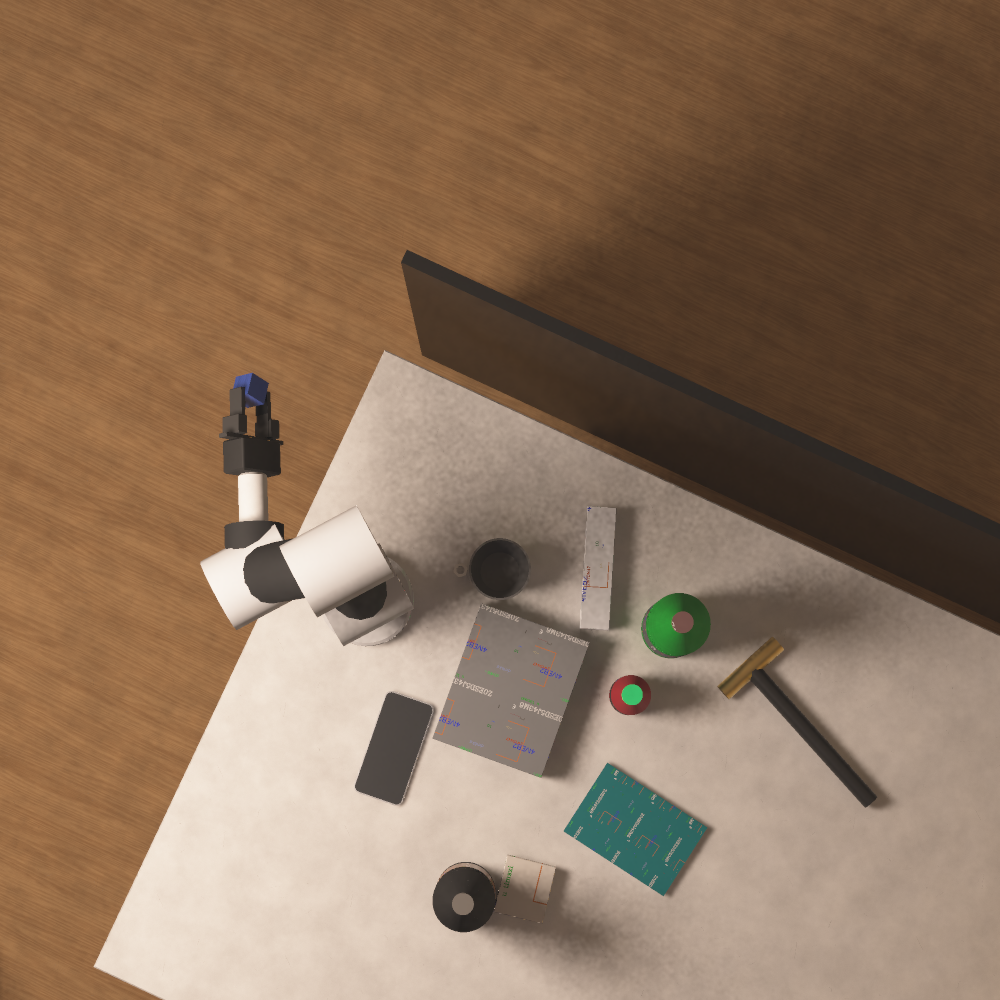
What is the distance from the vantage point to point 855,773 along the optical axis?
4519 millimetres

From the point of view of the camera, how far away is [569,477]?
4570 millimetres

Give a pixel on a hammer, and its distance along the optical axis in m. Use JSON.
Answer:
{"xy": [793, 716], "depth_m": 4.519}

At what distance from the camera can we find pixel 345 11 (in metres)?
5.490

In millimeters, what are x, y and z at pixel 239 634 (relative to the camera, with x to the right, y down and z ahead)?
(-460, 237, 5411)

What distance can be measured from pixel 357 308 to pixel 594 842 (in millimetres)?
1318

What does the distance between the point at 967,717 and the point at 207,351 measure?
5.321 ft

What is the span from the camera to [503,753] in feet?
14.719

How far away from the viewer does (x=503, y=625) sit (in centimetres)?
450.0

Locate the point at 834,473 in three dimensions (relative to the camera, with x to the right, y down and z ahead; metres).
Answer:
(0.484, -0.038, 4.431)

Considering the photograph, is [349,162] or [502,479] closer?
[502,479]

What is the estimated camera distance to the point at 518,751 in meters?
4.487

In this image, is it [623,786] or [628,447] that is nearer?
[623,786]

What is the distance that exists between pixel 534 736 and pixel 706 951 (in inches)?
16.12

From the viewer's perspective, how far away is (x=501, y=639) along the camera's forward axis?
449.8 cm

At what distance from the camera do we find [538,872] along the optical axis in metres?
4.501

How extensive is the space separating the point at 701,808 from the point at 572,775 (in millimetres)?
197
